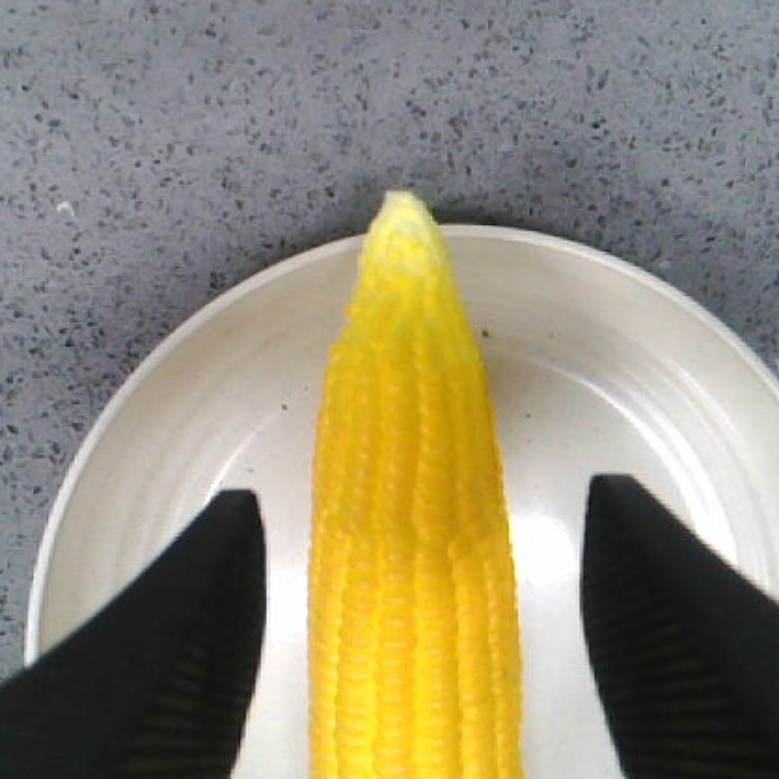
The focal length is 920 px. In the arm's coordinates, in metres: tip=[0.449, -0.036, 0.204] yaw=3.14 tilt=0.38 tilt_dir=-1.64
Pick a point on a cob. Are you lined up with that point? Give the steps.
Cob: at (412, 640)
Going straight down, the gripper lands at: (407, 463)
Offset right in the image: about 0.001 m
Offset up in the image: about -0.033 m
Image right, in the arm's axes = (cos(yaw), sin(yaw)) = (cos(3.14), sin(3.14)) = (-1.000, 0.002)
Image up, in the arm's axes = (-sin(yaw), cos(yaw)) = (-0.002, -1.000)
Move = offset right * image right + offset up * image up = 0.001 * (-1.000, 0.002) + (-0.033) * (-0.002, -1.000) = (-0.001, 0.033) m
New position = tip + move = (0.449, -0.036) + (-0.001, 0.033) = (0.448, -0.003) m
Distance to move = sqrt((-0.001)^2 + 0.033^2) = 0.033 m
Lined up (within 0.02 m)? 0.033 >= 0.02, so no
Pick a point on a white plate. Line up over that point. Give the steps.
White plate: at (615, 377)
Going straight down, the gripper lands at: (407, 463)
Offset right in the image: about 0.055 m
Offset up in the image: about 0.014 m
Image right, in the arm's axes = (cos(yaw), sin(yaw)) = (cos(3.14), sin(3.14)) = (-1.000, 0.002)
Image up, in the arm's axes = (-sin(yaw), cos(yaw)) = (-0.002, -1.000)
Move = offset right * image right + offset up * image up = 0.055 * (-1.000, 0.002) + 0.014 * (-0.002, -1.000) = (-0.055, -0.014) m
New position = tip + move = (0.449, -0.036) + (-0.055, -0.014) = (0.394, -0.050) m
Distance to move = sqrt((-0.055)^2 + (-0.014)^2) = 0.057 m
Lined up already (within 0.02 m)? 0.057 >= 0.02, so no
